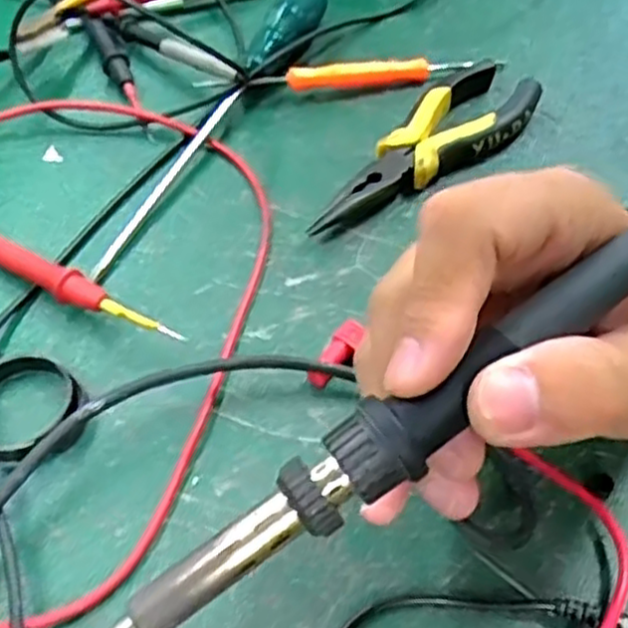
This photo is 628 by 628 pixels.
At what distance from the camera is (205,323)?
0.315 metres

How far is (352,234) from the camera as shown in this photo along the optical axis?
0.346 meters

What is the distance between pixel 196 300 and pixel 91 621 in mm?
134

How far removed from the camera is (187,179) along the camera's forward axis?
1.211 ft

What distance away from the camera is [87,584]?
0.811 feet

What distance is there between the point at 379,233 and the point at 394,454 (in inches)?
7.38

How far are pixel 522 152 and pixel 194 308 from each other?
0.187 metres

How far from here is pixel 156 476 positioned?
27.2 cm

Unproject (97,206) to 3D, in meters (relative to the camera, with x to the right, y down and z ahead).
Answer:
(-0.102, -0.051, 0.359)

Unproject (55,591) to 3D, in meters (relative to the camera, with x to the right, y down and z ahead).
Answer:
(-0.084, 0.090, 0.246)

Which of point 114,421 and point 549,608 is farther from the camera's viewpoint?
point 114,421

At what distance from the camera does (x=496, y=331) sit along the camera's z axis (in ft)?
0.597

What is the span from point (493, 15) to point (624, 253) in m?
0.324

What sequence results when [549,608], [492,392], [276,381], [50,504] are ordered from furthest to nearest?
1. [276,381]
2. [50,504]
3. [549,608]
4. [492,392]

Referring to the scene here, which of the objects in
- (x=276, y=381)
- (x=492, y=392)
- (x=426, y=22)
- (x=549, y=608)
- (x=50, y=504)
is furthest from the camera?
(x=426, y=22)

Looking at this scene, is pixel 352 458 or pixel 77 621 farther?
pixel 77 621

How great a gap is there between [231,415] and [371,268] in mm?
95

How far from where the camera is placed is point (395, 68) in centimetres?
40.9

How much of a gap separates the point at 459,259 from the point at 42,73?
33.4 cm

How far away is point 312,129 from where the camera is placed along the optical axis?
0.393m

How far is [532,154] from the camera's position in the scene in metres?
0.384

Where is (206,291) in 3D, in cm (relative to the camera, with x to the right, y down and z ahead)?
(-4.6, -1.0, 32.6)

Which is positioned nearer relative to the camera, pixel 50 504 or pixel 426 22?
pixel 50 504
